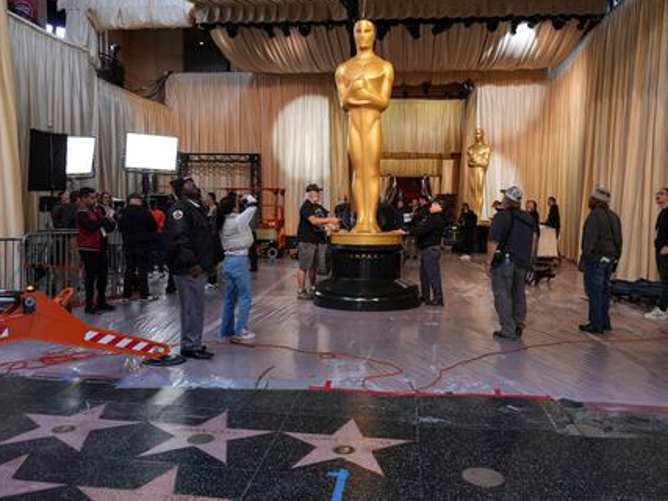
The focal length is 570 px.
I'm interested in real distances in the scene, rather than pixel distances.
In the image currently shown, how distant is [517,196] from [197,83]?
15.2 m

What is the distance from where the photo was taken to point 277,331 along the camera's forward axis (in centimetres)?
628

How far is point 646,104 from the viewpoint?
383 inches

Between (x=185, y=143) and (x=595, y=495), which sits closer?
(x=595, y=495)

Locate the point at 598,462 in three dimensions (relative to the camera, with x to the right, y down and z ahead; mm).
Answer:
(1431, 1146, 3012)

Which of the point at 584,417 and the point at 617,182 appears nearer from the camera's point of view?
the point at 584,417

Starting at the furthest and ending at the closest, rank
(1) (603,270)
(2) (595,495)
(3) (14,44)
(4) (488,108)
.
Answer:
(4) (488,108)
(3) (14,44)
(1) (603,270)
(2) (595,495)

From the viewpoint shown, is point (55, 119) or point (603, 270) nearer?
point (603, 270)

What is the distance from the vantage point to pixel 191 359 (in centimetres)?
511

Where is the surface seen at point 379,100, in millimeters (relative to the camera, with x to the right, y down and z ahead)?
(655, -2144, 8121)

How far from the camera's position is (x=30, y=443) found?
3265mm

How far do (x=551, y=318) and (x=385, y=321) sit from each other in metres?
2.13

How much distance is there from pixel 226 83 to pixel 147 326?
13.8m

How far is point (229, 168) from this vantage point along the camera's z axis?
18511mm

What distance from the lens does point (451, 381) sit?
450 centimetres

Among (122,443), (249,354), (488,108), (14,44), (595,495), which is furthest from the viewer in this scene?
(488,108)

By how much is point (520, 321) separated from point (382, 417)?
120 inches

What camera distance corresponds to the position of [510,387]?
171 inches

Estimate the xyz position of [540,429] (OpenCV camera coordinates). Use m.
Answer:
(1.28, 1.11, 3.47)

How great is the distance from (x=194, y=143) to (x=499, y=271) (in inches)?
584

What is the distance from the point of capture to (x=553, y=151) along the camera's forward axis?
16452 millimetres

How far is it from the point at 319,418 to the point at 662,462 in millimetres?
1975

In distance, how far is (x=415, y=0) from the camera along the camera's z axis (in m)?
12.4
